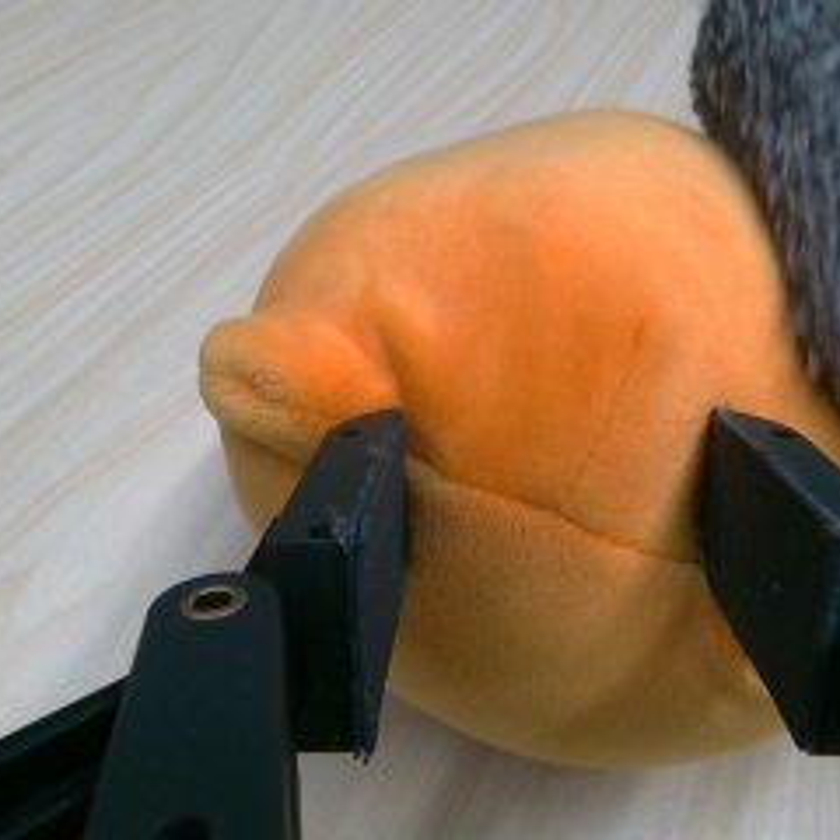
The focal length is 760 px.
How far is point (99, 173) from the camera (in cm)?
25.7
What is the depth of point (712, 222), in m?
0.100
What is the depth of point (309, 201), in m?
0.261
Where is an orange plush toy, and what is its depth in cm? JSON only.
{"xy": [537, 369], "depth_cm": 9.6}
